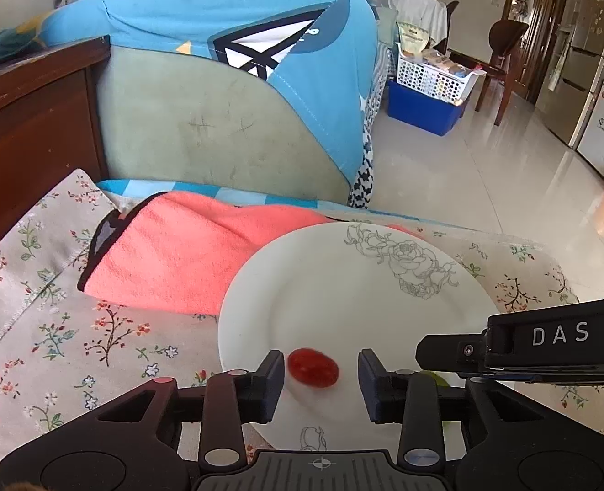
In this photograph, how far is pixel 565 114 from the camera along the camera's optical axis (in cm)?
220.6

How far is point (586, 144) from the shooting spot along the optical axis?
6.477ft

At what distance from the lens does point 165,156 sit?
1.217 ft

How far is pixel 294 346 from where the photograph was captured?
20.4 cm

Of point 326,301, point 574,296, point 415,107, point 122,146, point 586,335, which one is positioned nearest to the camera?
point 586,335

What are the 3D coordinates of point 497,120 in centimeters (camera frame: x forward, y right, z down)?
(197.3, 132.4, -89.5)

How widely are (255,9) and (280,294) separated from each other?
0.254 meters

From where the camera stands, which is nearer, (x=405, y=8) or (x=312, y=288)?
(x=312, y=288)

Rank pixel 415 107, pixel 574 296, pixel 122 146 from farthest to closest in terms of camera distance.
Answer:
pixel 415 107
pixel 122 146
pixel 574 296

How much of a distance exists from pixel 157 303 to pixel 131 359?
0.046 m

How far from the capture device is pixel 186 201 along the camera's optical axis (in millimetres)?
297

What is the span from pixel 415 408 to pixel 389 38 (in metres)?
1.806

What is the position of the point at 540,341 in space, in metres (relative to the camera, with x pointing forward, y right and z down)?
(0.083, 0.073, 0.028)

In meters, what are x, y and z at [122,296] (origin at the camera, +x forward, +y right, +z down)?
(0.222, -0.131, 0.034)

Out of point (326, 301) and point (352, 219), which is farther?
point (352, 219)

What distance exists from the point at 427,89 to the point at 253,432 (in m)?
1.660

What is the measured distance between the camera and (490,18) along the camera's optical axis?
123.32 inches

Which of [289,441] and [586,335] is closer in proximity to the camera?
[586,335]

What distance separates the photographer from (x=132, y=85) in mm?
322

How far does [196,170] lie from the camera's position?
0.376 metres

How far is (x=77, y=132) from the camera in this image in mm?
312

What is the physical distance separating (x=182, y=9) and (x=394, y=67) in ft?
4.964

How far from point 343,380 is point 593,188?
2.386m
